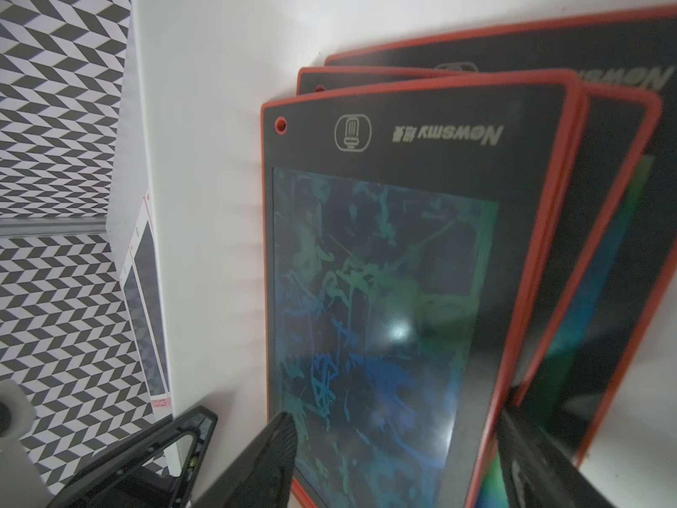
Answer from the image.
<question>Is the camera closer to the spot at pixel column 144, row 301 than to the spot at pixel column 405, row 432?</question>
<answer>no</answer>
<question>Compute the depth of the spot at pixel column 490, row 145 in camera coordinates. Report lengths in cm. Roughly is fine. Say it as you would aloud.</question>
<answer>seven centimetres</answer>
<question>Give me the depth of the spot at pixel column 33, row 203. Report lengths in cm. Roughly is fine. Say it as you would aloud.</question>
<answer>sixty-seven centimetres</answer>
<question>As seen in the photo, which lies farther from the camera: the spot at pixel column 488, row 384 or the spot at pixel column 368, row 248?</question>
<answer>the spot at pixel column 368, row 248</answer>
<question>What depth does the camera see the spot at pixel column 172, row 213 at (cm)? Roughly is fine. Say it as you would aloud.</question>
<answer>fifteen centimetres</answer>
